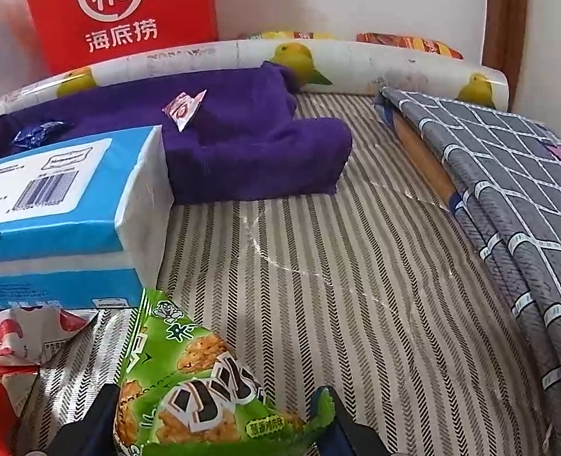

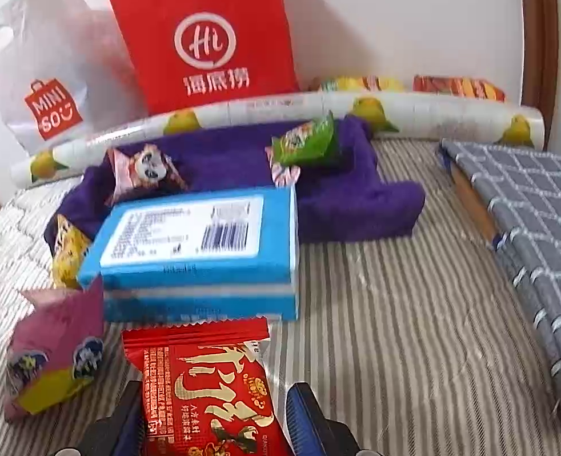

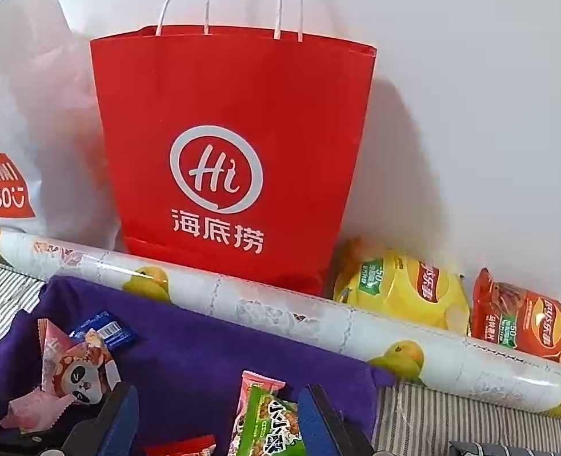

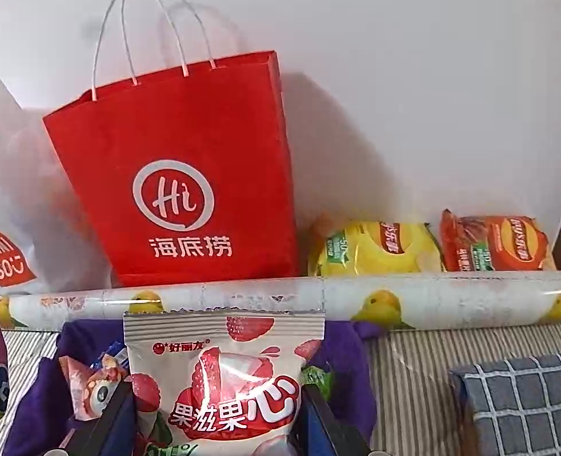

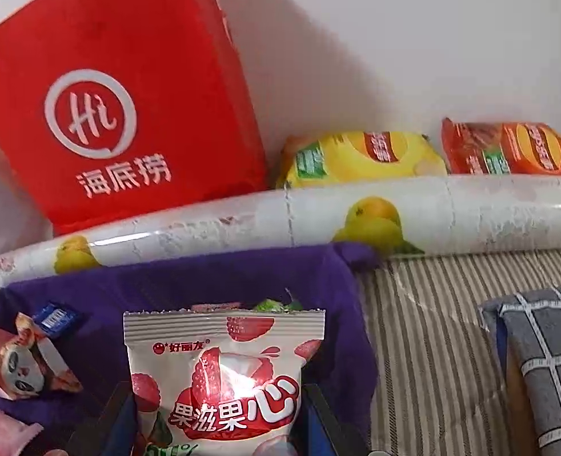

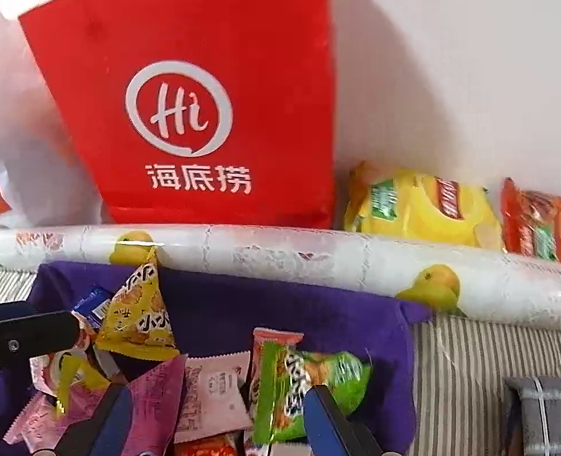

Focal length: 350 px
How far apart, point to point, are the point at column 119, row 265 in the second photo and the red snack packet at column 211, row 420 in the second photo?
about 0.161 metres
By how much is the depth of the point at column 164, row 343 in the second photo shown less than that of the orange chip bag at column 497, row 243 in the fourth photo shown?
0.296 metres
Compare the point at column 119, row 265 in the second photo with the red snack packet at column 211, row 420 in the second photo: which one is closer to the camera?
the red snack packet at column 211, row 420 in the second photo
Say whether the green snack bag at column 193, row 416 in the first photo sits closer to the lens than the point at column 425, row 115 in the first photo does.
yes
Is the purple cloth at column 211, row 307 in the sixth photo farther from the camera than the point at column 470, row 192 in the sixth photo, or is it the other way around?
the point at column 470, row 192 in the sixth photo
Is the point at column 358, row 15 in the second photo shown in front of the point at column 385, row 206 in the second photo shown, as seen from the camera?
no
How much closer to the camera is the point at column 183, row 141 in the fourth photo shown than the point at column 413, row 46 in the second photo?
0.231 metres
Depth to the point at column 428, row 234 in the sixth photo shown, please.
about 0.306 metres
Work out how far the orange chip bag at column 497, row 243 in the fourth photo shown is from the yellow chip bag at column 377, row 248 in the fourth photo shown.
about 0.177 metres
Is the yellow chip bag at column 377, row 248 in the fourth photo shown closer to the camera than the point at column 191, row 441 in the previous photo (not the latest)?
no
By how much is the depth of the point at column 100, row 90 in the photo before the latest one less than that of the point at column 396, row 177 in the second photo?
0.160 metres
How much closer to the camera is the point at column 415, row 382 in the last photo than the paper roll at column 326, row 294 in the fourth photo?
0.096 metres
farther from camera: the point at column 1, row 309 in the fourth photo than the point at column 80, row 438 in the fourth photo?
yes
